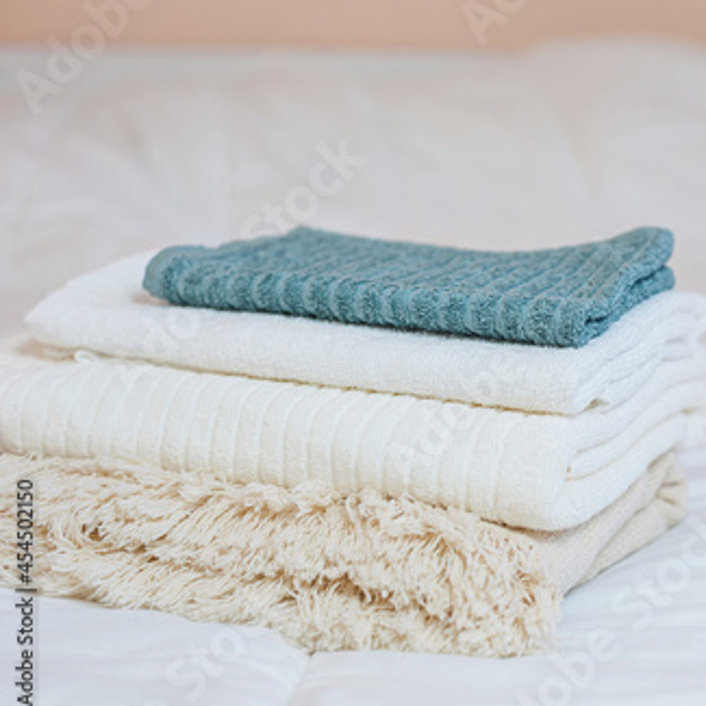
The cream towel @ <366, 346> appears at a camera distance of 81.5 cm.
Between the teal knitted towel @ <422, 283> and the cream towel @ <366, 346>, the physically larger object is the cream towel.
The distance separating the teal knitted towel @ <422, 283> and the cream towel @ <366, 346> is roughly 5.5 cm.
